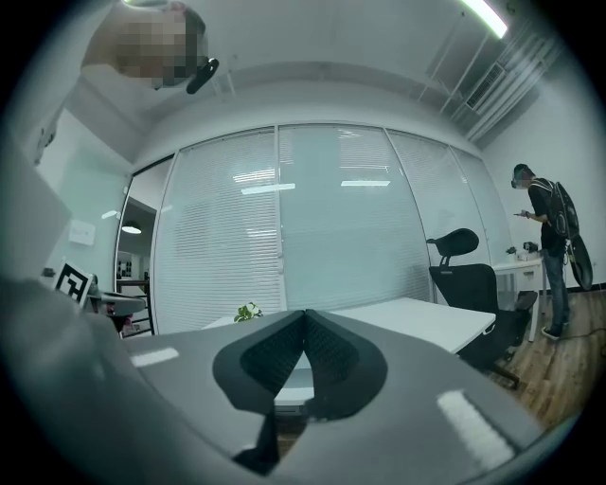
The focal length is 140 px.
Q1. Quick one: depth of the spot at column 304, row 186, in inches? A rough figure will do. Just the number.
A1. 38

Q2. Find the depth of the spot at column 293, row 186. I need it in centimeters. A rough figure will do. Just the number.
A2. 97

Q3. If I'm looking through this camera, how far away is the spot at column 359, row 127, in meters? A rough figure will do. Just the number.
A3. 1.12

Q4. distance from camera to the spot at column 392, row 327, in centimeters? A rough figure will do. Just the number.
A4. 45

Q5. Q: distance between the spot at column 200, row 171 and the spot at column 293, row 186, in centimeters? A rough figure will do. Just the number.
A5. 87

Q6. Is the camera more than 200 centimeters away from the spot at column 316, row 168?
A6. no

